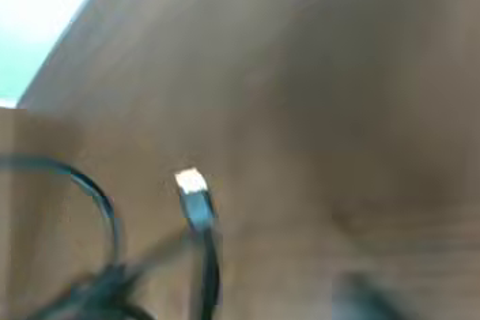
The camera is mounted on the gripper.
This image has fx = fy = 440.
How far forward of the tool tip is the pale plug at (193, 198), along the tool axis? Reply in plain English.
Still 233 mm.
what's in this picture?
a blurry close-up of a brown surface with some dark cables on it, one of them ending in a shiny metal connector.
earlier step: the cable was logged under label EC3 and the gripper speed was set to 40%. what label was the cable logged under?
the cable was logged under label EC3.
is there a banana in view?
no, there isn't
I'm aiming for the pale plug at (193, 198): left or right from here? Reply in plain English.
Pretty sure it's left.
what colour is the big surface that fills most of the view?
brown
